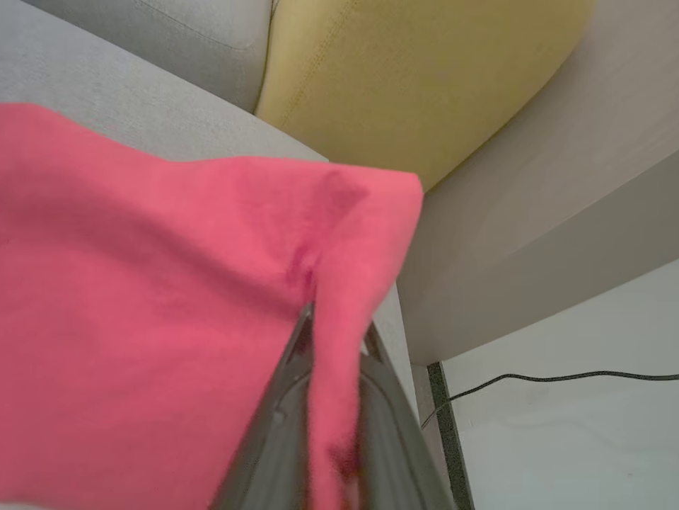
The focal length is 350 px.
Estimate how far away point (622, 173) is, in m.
0.371
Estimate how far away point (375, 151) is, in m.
0.514
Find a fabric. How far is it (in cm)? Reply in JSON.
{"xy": [402, 76], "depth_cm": 42.6}
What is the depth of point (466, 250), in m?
0.522
